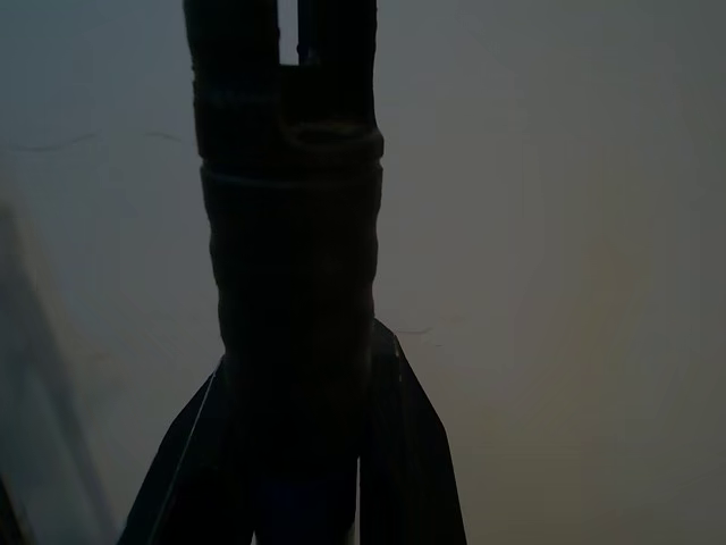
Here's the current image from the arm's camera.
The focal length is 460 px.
The point at (342, 334) has a depth from the camera of 64 mm.
The distance from the camera to the black grip at pixel (290, 226) comes out to 57 mm.
The range from the camera to the point at (349, 253) is 62 mm.
